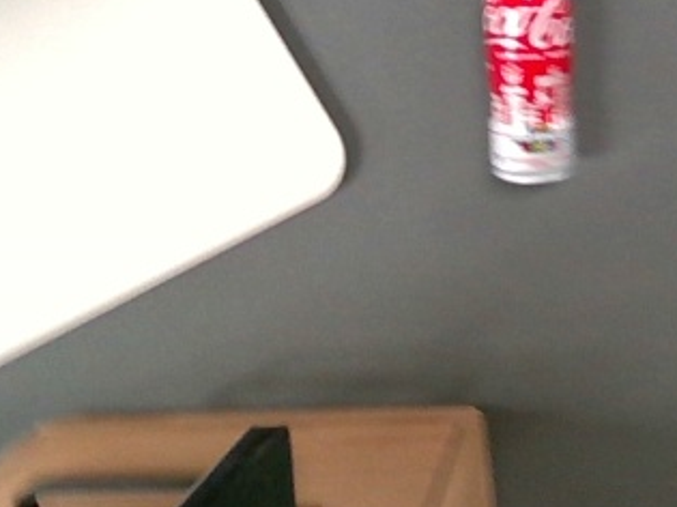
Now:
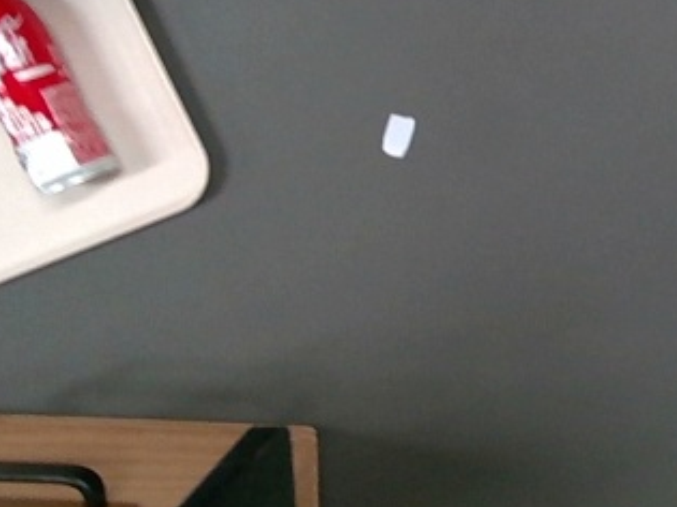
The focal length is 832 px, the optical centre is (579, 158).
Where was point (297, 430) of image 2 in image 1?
[453, 413]
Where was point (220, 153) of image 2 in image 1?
[353, 131]
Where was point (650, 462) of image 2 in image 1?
out of view
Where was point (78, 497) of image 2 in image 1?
hidden
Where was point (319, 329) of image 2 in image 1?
[475, 307]
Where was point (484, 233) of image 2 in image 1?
[644, 191]
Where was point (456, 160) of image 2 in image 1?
[608, 115]
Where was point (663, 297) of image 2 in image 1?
out of view
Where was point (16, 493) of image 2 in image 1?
hidden
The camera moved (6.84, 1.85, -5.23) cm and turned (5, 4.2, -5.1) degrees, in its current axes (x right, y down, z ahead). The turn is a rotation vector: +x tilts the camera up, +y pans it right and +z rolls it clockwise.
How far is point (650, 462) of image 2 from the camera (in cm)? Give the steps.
Same point in image 1: out of view, so can't triangulate
Estimated depth ~ 64.4 cm
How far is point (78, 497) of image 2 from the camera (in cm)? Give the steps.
Same point in image 1: hidden, so can't triangulate
Estimated depth ~ 51.7 cm
